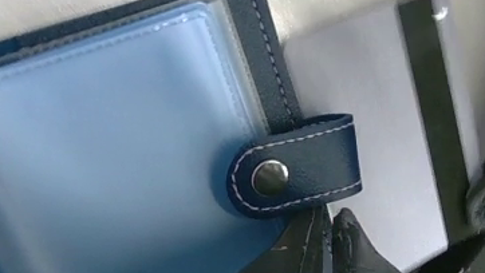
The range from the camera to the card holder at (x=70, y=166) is 11 centimeters.
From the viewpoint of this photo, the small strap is 13 centimeters away.
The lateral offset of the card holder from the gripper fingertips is 5 centimeters left.
